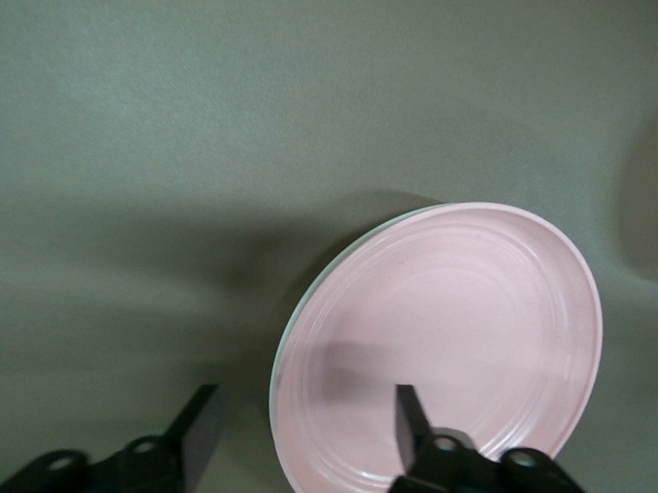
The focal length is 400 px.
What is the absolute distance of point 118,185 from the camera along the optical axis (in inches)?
7.12

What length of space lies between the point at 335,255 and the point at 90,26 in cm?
15.0

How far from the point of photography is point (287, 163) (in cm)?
20.0

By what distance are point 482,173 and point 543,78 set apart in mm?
65

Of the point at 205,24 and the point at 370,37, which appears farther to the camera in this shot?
the point at 370,37

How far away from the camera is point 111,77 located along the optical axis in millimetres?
172

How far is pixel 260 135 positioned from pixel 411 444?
149mm

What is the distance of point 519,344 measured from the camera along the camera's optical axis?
24.7cm

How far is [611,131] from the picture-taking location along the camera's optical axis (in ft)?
0.818

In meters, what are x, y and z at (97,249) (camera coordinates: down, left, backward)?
(-0.001, 0.109, -0.183)

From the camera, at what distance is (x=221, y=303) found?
0.204 meters

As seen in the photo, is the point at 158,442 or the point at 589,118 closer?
the point at 158,442

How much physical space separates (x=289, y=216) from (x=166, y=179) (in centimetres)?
6.1

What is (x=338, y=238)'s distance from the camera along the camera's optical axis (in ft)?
0.704

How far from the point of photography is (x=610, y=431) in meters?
0.304

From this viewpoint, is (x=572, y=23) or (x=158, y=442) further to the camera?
(x=572, y=23)

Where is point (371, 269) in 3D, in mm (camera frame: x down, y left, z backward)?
(10, -20, -206)

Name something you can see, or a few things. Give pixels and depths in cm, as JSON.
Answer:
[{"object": "beige plate", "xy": [290, 332], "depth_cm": 19.9}, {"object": "pink plate", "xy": [463, 330], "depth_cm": 24.0}]
